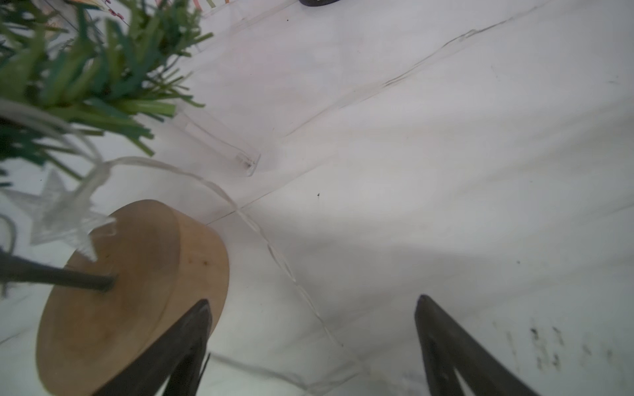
Comparing the point at x=337, y=15 with the point at x=572, y=293, the object at greater depth is the point at x=337, y=15.
In camera coordinates, the point at x=529, y=358 has a depth of 10.5 centimeters.
Straight-line distance, the point at x=539, y=46 to the point at x=246, y=179: 26.3 centimeters.
The nearer to the camera, of the point at x=161, y=187 and the point at x=246, y=179, is the point at x=246, y=179.
The range from the camera to the point at x=539, y=46 is 17.6 centimeters.
distance from the point at x=437, y=62 to the point at x=572, y=293 is roughly 18.0 centimeters
The range from the camera to the point at x=437, y=62 is 20.0 centimeters.
